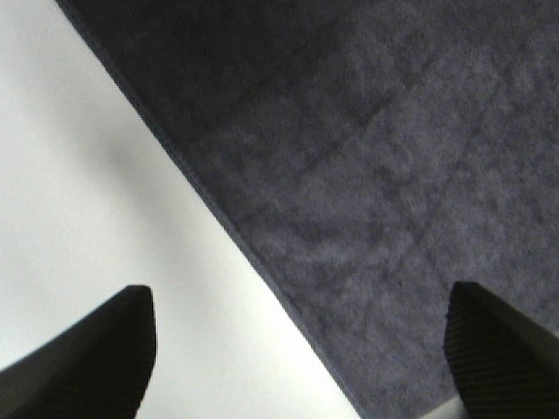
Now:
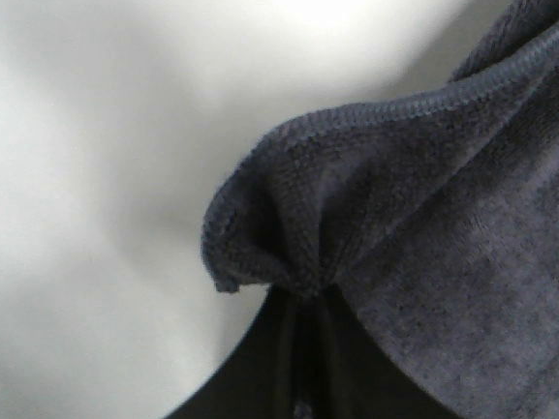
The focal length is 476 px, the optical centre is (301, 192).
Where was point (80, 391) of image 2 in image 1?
out of view
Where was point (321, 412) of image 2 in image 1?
on the gripper
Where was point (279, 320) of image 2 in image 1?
on the gripper
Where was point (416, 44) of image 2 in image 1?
out of view
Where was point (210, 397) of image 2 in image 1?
on the gripper
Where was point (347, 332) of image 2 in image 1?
on the gripper
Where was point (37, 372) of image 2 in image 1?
out of view
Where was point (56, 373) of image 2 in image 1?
out of view
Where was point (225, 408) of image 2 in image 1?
on the gripper
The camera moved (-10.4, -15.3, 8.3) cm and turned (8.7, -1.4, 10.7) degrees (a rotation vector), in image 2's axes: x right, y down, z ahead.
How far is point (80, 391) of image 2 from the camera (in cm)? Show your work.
Match in image 1: out of view, so can't triangulate
Estimated depth ≈ 14.8 cm
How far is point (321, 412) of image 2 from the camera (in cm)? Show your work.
Match in image 1: it moves with the camera, so can't triangulate
Estimated depth ≈ 9.5 cm
